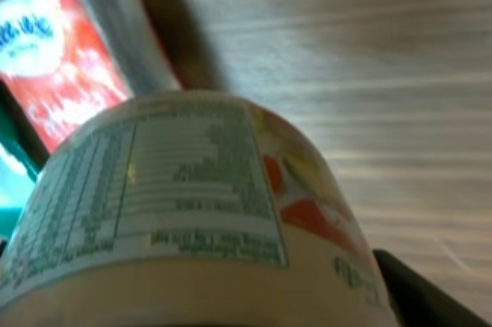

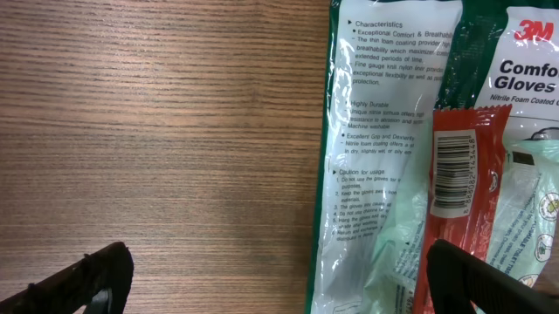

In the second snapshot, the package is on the right.
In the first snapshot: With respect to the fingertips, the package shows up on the left side of the frame.
